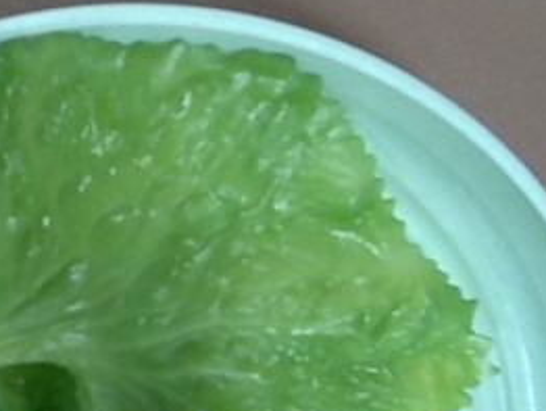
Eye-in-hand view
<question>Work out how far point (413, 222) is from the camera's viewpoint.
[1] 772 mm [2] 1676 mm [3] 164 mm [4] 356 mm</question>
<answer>3</answer>
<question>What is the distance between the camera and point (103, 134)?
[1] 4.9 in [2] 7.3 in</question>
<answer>1</answer>
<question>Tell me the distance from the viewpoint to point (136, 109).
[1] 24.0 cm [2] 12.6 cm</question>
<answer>2</answer>
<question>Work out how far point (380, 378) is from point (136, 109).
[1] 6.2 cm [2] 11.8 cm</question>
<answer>1</answer>
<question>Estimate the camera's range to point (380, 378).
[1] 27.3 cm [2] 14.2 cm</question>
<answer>2</answer>
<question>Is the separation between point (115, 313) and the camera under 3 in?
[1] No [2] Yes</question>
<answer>1</answer>
